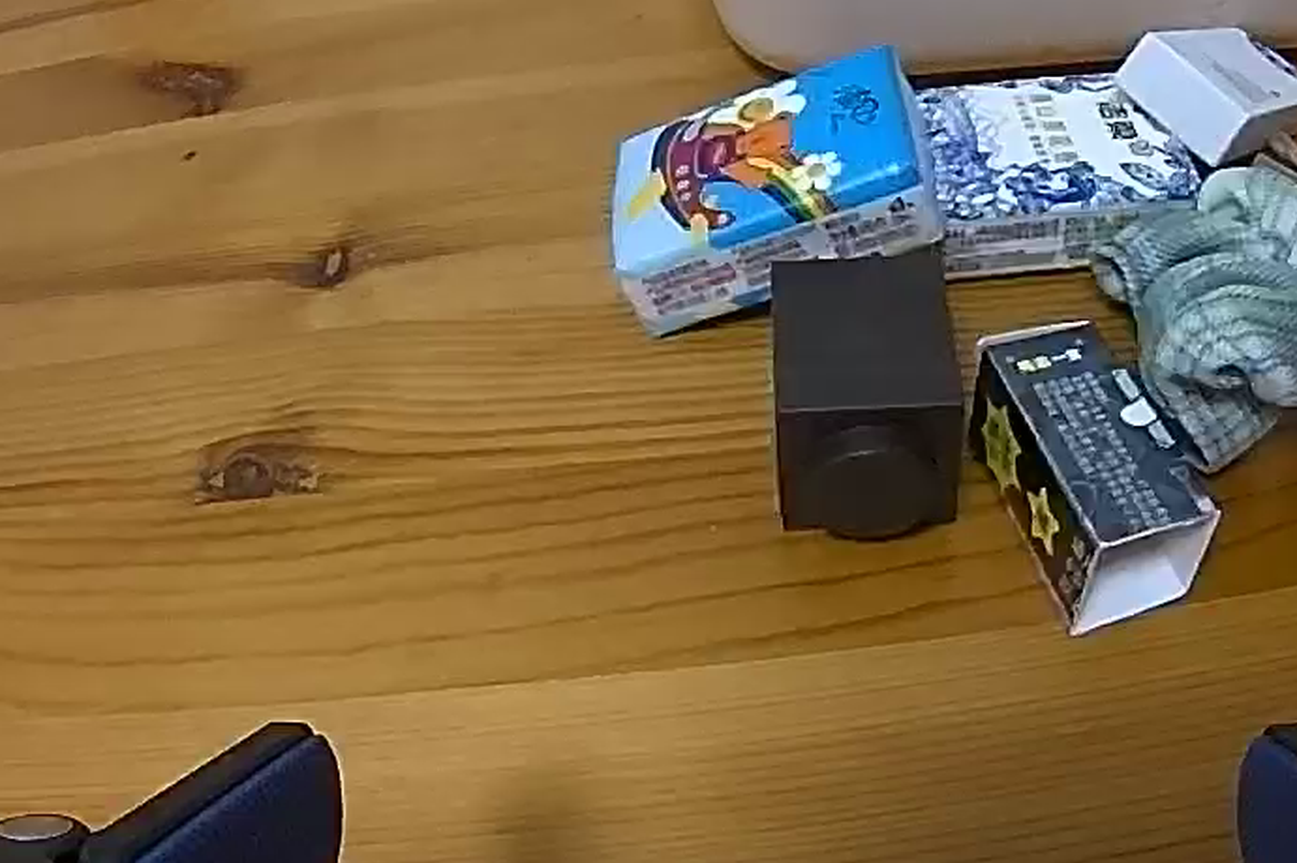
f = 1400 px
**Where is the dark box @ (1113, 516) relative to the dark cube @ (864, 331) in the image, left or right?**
Right

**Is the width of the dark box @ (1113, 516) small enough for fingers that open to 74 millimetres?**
Yes

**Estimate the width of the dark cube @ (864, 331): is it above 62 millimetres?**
No

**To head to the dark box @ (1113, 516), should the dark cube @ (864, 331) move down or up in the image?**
Down

